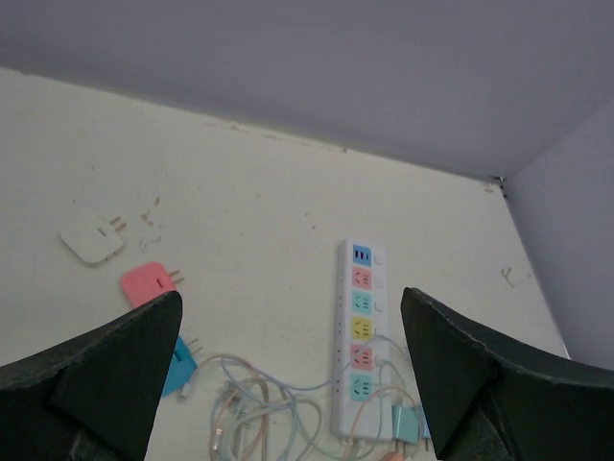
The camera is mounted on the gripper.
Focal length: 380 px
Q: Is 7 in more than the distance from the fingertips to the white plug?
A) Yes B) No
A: B
